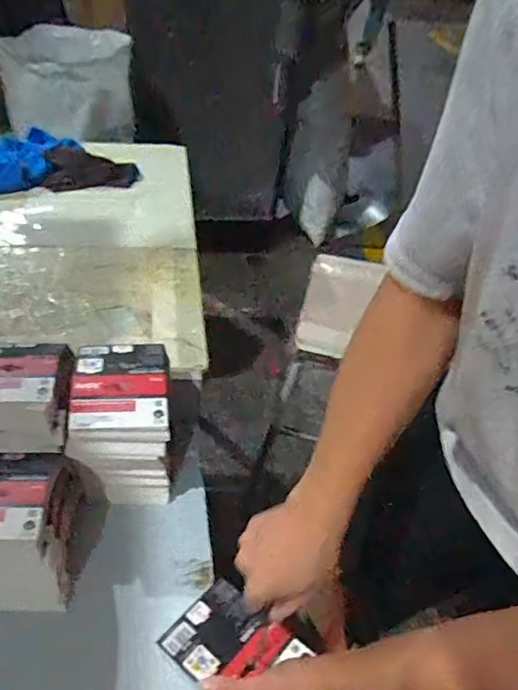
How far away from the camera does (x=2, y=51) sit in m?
1.377

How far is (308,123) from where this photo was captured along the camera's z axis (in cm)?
212.7

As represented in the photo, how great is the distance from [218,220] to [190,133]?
32.9cm

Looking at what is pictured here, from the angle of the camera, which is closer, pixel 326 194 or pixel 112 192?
pixel 112 192

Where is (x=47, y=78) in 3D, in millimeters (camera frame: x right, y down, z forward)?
(-600, -717, 1497)

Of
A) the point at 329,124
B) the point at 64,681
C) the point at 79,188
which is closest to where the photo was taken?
the point at 64,681

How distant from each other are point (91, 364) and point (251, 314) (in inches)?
57.90

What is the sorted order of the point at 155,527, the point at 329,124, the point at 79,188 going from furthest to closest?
1. the point at 329,124
2. the point at 79,188
3. the point at 155,527

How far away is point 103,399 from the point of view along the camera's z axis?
1.716ft

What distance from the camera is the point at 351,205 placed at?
248.8 centimetres

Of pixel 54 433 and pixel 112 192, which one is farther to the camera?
pixel 112 192

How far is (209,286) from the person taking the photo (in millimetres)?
2109

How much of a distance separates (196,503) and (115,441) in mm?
137

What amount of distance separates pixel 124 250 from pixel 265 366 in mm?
944

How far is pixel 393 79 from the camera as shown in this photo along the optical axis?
2433mm

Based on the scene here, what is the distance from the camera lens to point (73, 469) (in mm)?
531

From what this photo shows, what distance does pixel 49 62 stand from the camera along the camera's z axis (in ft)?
4.823

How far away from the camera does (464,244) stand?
34.1 centimetres

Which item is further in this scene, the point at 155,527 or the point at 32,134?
the point at 32,134

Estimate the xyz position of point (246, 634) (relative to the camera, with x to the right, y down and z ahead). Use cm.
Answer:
(-1.4, 28.9, 48.4)

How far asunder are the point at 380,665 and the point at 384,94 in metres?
2.407

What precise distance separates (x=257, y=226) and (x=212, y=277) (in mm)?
281

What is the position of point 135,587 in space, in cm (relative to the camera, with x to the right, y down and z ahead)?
(-13.3, 25.8, 50.8)
